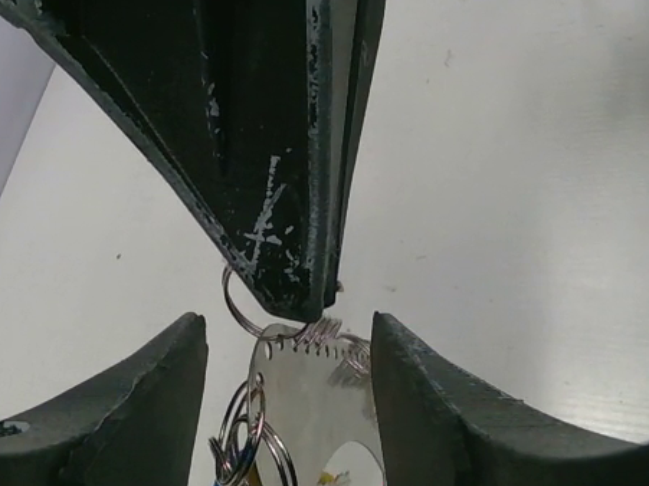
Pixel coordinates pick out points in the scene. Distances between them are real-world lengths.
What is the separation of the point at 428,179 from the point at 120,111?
337mm

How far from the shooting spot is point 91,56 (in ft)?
0.369

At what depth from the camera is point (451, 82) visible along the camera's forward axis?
45.4 cm

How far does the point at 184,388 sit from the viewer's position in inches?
4.27

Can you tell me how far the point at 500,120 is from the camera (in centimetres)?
42.2

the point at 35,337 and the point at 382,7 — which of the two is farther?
the point at 35,337

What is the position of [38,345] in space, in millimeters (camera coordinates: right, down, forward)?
(-280, 100, 531)

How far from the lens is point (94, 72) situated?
11.1 centimetres

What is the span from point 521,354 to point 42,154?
58.6 centimetres

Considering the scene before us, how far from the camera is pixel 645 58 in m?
0.396

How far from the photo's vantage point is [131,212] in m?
0.552

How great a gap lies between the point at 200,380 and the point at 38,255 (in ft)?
1.760

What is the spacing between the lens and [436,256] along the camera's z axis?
398mm

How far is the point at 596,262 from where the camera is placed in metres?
0.353

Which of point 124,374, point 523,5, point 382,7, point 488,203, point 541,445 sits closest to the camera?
point 541,445

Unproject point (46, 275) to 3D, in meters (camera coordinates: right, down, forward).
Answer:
(-0.289, 0.034, 0.568)

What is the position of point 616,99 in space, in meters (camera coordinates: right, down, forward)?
(0.196, -0.096, 0.392)

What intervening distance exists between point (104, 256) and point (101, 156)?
0.134m

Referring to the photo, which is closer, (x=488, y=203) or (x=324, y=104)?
(x=324, y=104)

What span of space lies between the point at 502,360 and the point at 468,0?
0.998 ft

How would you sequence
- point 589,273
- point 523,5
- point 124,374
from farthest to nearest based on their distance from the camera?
point 523,5
point 589,273
point 124,374

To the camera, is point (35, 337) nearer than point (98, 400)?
No

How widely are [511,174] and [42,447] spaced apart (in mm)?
384
